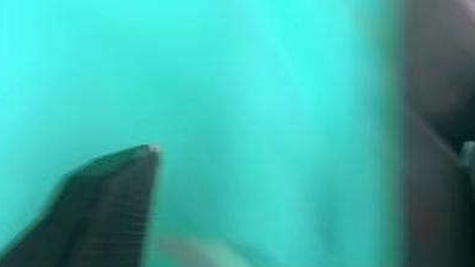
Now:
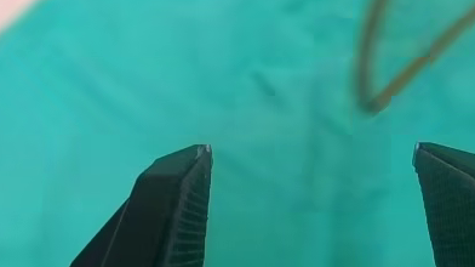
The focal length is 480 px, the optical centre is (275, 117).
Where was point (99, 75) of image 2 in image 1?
out of view
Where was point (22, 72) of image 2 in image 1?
out of view
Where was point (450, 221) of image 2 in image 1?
on the gripper
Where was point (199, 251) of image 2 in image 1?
on the gripper
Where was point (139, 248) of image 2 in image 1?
on the gripper
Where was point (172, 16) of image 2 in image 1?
out of view
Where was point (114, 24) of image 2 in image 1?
out of view
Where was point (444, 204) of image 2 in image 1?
on the gripper
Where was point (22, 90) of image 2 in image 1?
out of view
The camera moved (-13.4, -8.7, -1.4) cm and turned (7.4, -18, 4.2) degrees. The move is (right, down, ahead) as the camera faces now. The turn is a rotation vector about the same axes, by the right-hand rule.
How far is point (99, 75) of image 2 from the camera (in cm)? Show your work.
Same point in image 1: out of view, so can't triangulate
Depth by eye ~ 23.9 cm
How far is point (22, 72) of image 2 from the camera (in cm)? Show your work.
Same point in image 1: out of view, so can't triangulate
Depth by eye ~ 24.8 cm
